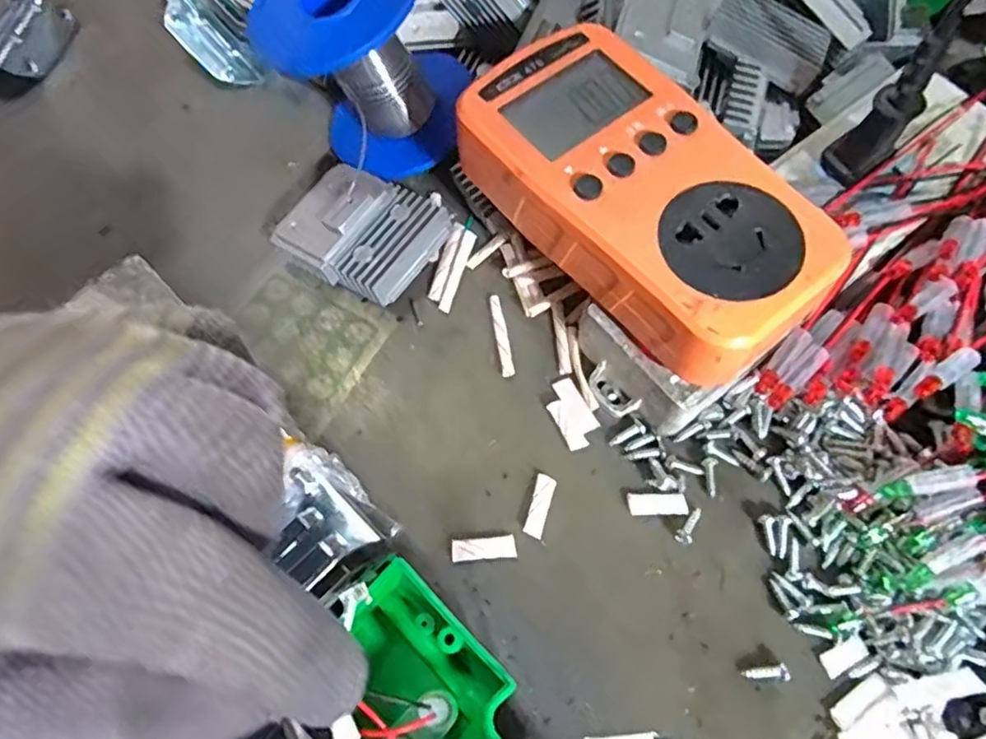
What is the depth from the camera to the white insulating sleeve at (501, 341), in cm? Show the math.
Opposite edges: (494, 294), (509, 378)
Real size parallel to the image plane ≈ 3.3 cm
Size in the image = sqrt((509 - 494)^2 + (378 - 294)^2) = 85 px
Focal length ≈ 650 px
Distance = focal length * real size / size in the image = 650 * 3.3 / 85 = 25.2 cm
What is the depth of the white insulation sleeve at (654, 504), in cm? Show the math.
Opposite edges: (626, 504), (687, 504)
Real size parallel to the image plane ≈ 2.1 cm
Size in the image = 687 - 626 = 61 px
Distance = focal length * real size / size in the image = 650 * 2.1 / 61 = 22.4 cm
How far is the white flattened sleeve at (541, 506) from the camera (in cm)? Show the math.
Opposite edges: (547, 475), (530, 536)
Real size parallel to the image plane ≈ 2.2 cm
Size in the image = sqrt((547 - 530)^2 + (536 - 475)^2) = 63 px
Distance = focal length * real size / size in the image = 650 * 2.2 / 63 = 22.7 cm
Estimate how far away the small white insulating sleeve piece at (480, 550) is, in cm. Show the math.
Opposite edges: (450, 551), (515, 546)
Real size parallel to the image plane ≈ 2.2 cm
Size in the image = sqrt((515 - 450)^2 + (551 - 546)^2) = 65 px
Distance = focal length * real size / size in the image = 650 * 2.2 / 65 = 22.0 cm
